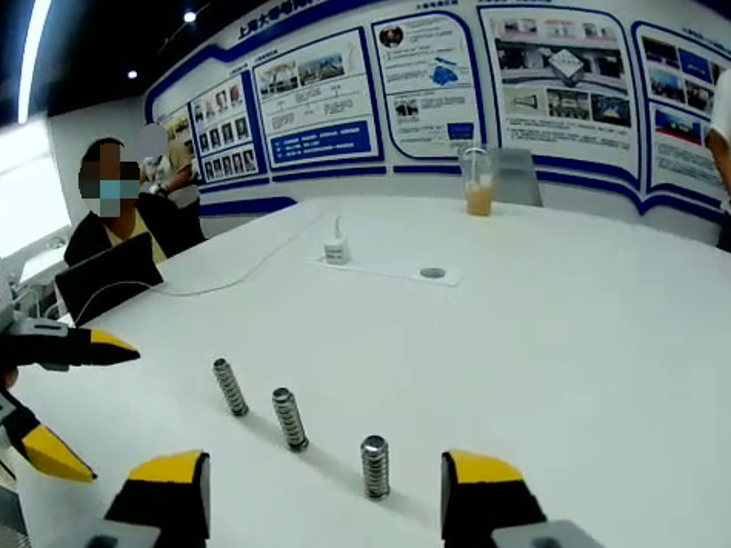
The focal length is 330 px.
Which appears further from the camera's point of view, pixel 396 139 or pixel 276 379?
pixel 396 139

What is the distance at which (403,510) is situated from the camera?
16.5 cm

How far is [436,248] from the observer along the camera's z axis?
0.593m

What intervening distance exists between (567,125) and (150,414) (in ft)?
7.299

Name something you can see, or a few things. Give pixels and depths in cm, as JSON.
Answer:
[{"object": "table", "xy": [245, 308], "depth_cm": 44.7}]

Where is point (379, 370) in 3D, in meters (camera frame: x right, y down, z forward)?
(0.014, 0.092, 0.301)

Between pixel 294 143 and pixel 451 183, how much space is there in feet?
4.560

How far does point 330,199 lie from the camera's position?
1208 millimetres

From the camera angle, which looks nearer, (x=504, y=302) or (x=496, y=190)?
(x=504, y=302)

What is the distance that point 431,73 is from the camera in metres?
1.824

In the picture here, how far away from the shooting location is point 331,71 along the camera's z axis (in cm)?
214.7

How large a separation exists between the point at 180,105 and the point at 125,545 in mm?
4366

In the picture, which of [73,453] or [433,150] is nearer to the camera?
[73,453]

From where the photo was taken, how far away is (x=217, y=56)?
2.555m

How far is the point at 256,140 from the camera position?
2809mm

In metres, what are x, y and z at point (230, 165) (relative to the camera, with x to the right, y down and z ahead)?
(-1.425, -1.207, 3.149)

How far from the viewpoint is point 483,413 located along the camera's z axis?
235 mm

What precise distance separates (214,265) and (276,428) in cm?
50.0
